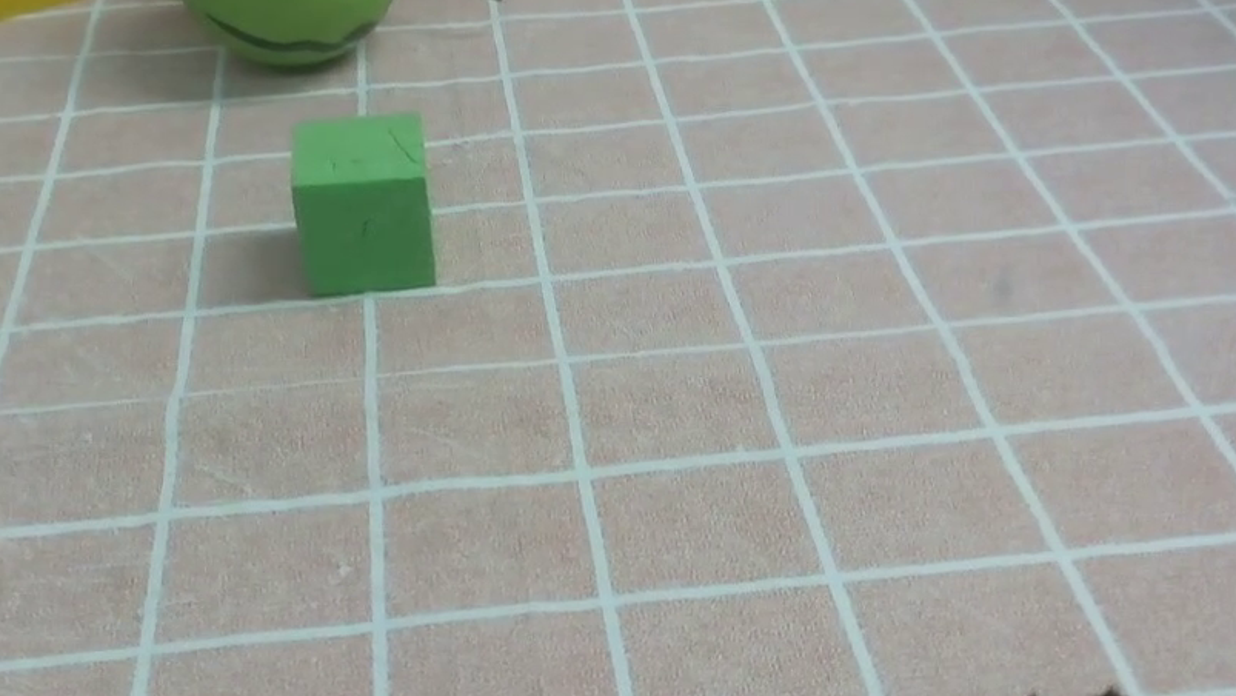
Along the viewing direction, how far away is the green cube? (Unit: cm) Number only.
36.0
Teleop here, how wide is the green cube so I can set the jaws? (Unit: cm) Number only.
3.6
